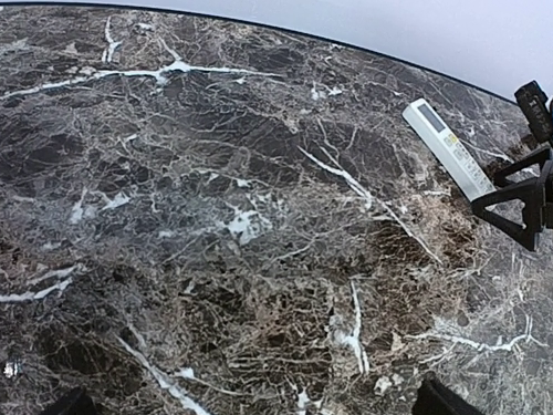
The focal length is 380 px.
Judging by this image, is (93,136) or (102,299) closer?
(102,299)

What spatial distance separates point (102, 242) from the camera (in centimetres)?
23.0

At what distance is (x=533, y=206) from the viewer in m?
0.284

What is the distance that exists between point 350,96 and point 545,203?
0.741ft

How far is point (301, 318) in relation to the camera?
257 millimetres

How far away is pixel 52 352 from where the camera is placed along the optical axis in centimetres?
18.7

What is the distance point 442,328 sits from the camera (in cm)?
29.9

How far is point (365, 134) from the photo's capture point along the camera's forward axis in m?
0.370

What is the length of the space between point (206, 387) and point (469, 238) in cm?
29.7

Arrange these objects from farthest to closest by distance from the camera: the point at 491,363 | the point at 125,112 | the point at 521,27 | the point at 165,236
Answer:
1. the point at 521,27
2. the point at 491,363
3. the point at 125,112
4. the point at 165,236

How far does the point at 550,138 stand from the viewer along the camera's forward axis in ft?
0.950

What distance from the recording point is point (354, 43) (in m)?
0.480

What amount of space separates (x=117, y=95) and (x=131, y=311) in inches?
6.95

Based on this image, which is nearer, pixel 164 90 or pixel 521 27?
pixel 164 90

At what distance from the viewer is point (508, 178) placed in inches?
17.37

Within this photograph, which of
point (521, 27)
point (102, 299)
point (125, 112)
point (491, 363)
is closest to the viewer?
point (102, 299)

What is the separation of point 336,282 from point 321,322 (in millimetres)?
35

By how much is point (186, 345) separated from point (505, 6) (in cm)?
58.2

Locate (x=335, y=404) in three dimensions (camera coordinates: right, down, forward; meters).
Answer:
(0.043, 0.135, 0.237)

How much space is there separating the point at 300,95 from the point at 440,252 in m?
0.203

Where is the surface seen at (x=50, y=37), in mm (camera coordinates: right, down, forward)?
(-210, -162, 288)

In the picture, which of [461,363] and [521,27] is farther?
[521,27]

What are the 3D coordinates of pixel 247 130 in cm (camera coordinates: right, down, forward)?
(-2.4, -6.5, 31.6)
